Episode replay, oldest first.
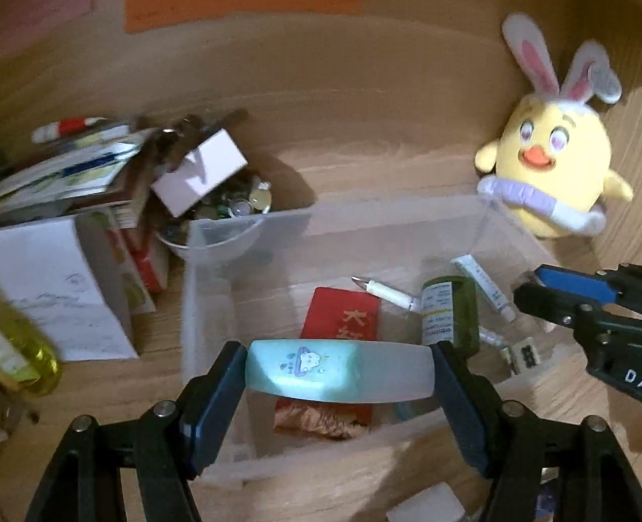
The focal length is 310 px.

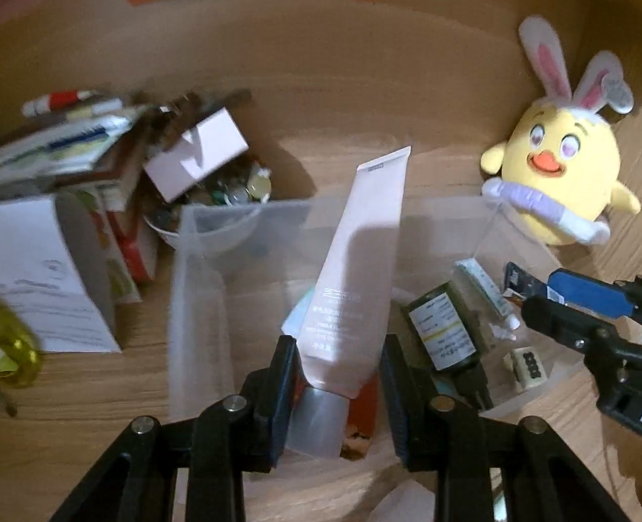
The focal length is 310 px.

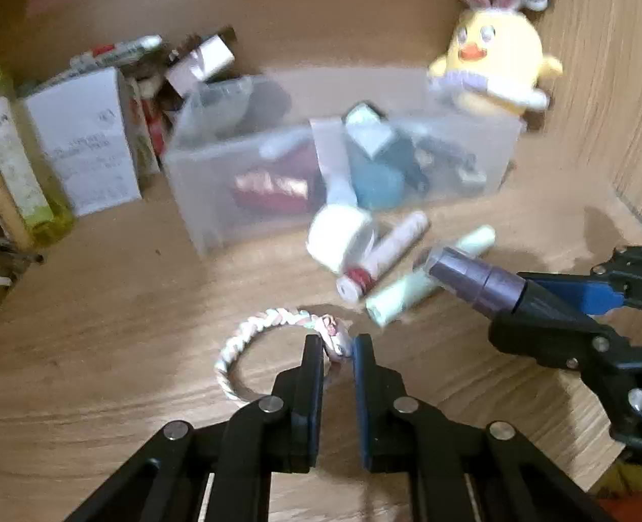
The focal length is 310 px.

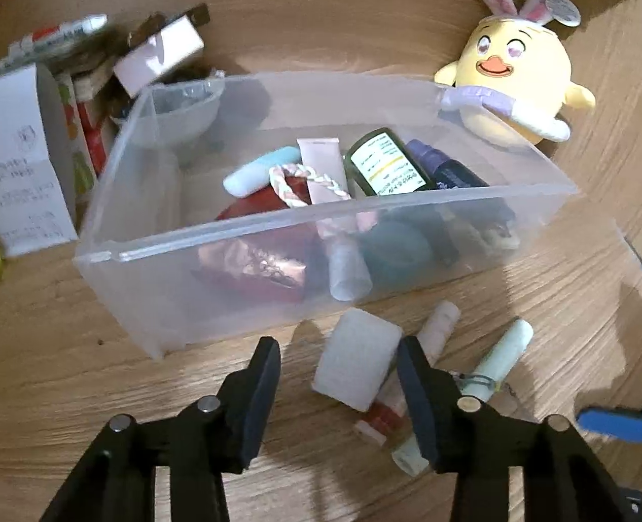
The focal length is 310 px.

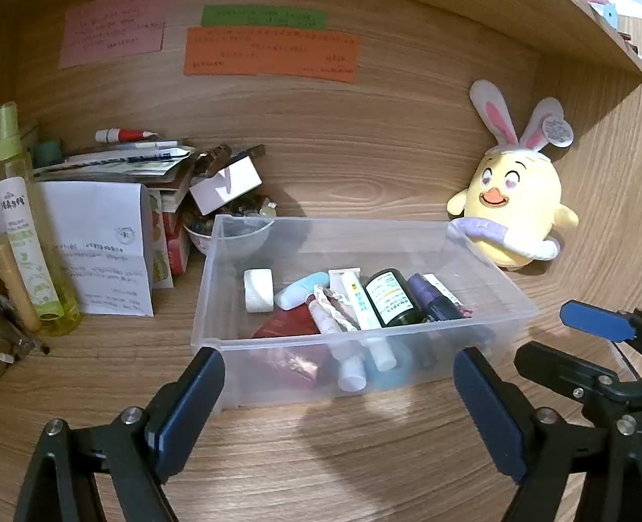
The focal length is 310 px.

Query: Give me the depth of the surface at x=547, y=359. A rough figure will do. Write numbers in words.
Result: one hundred eight millimetres
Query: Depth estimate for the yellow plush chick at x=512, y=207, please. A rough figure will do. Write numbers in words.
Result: three hundred forty-four millimetres
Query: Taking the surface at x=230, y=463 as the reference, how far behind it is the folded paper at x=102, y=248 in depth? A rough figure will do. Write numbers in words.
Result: sixty-one millimetres
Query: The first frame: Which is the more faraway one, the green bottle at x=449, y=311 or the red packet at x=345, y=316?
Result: the red packet
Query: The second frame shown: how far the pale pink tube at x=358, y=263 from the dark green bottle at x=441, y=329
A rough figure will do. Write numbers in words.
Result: eighty-five millimetres
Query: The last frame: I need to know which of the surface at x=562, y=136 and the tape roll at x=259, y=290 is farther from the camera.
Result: the surface at x=562, y=136
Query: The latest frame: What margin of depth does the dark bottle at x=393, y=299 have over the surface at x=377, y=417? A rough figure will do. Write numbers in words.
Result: forty-eight millimetres
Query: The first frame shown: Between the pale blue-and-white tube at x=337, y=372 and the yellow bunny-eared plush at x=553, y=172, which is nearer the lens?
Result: the pale blue-and-white tube
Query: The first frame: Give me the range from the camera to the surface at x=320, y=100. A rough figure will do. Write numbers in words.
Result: two hundred seventy-seven millimetres
